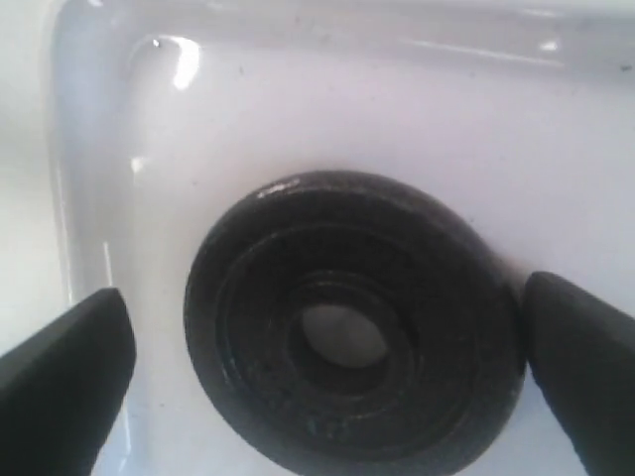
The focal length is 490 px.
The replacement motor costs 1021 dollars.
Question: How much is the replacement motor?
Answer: The replacement motor costs 1021 dollars.

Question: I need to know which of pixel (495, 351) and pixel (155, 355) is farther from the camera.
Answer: Pixel (155, 355).

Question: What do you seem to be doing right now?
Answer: I seem to be picking up or placing a black ring-shaped object in a pale container.

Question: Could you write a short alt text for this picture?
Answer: Close-up of a black ring-shaped object in a white container between two dark gripper fingers.

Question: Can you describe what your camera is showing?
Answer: A thick, round black object with a hole in its middle sits in a whitish, shiny-edged container, with a dark gripper finger on either side of the view.

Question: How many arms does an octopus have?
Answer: An octopus has eight arms.

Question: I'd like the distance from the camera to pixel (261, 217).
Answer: 11.9 centimetres.

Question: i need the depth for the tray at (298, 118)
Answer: 12.5 centimetres.

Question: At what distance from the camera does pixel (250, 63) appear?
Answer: 12.6 centimetres.

